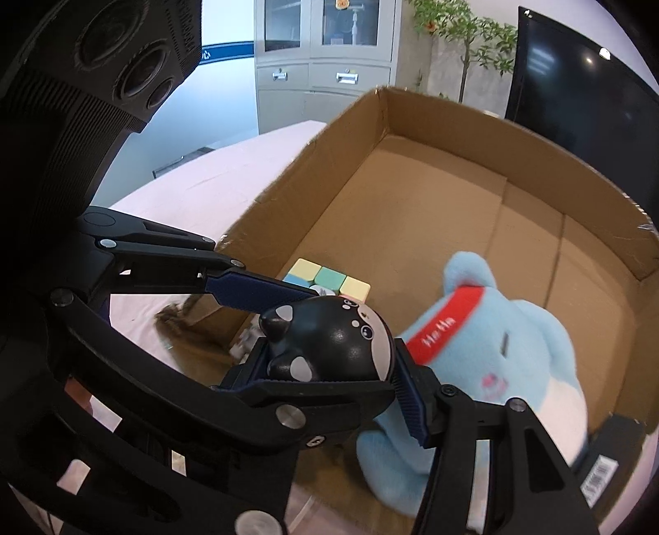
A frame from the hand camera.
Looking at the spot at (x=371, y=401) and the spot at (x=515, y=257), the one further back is the spot at (x=515, y=257).
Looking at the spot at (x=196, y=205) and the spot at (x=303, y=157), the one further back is the spot at (x=196, y=205).
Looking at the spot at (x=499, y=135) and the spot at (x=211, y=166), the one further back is the spot at (x=211, y=166).
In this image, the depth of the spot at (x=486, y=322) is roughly 108mm.
